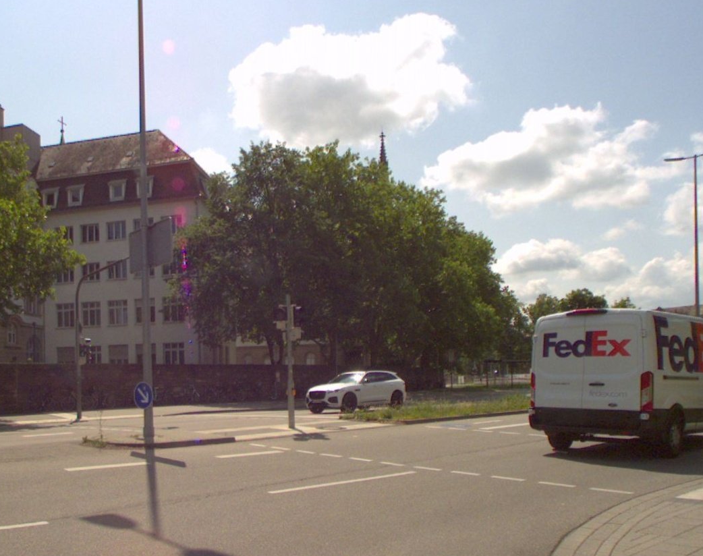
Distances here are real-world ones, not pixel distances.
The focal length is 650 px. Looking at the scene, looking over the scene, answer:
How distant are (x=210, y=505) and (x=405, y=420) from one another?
1218 centimetres

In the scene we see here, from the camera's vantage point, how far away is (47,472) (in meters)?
8.96

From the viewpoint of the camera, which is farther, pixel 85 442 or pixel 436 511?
pixel 85 442

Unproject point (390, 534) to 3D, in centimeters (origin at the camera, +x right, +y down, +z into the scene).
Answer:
(35, 243, 630)

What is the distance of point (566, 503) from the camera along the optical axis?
812 cm

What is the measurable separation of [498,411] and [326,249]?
22.9m

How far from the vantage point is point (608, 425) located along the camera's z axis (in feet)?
38.8

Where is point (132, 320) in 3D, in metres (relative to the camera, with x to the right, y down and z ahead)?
(-17.05, 3.03, 48.58)

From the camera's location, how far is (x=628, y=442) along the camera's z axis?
41.4ft

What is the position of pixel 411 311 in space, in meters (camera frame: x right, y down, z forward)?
(4.02, 2.66, 52.98)

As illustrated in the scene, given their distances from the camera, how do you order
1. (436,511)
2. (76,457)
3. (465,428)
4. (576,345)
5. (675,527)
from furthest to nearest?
1. (465,428)
2. (576,345)
3. (76,457)
4. (436,511)
5. (675,527)

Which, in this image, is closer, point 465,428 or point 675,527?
point 675,527

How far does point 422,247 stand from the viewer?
161 feet

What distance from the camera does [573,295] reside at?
85.8 meters

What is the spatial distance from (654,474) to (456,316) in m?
42.6

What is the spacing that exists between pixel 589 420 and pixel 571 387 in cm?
63

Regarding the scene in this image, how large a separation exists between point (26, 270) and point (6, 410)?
7.05 meters

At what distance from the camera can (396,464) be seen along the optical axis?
11.1m

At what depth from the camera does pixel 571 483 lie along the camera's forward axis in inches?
372

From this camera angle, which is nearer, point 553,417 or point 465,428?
point 553,417

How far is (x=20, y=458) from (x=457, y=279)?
40.8 m

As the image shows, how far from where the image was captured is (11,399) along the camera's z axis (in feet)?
86.5

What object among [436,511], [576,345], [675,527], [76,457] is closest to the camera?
[675,527]
